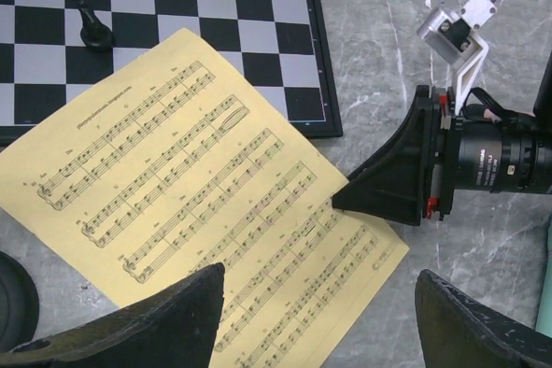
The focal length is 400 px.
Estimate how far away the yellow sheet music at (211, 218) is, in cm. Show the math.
True size ≈ 29.7 cm
Edges: (74, 99), (344, 333)
Size in pixels = √((344 − 74)² + (333 − 99)²) = 357 px
Depth = focal length × true size / size in pixels = 400 × 29.7 / 357 = 33.3 cm
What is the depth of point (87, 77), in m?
0.33
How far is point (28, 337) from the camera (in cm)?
29.0
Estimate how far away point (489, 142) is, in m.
0.30
